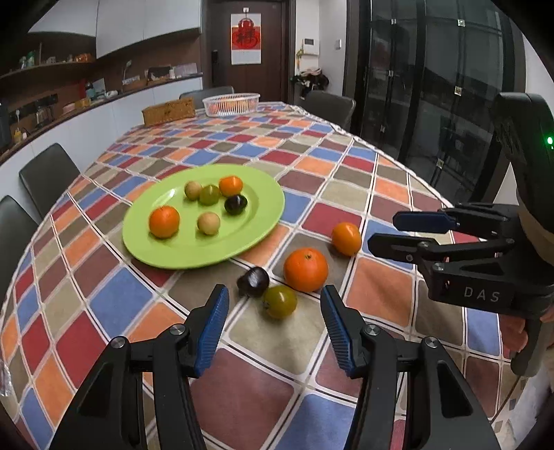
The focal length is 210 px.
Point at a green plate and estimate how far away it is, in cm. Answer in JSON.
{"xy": [189, 249], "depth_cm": 21.4}
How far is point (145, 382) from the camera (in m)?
0.118
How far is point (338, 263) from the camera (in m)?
0.216
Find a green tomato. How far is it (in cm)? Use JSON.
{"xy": [279, 299], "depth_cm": 16.1}
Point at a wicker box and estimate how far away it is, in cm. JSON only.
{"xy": [181, 108], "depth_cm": 78.9}
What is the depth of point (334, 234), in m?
0.222
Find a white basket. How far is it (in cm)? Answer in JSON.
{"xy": [224, 105], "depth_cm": 77.8}
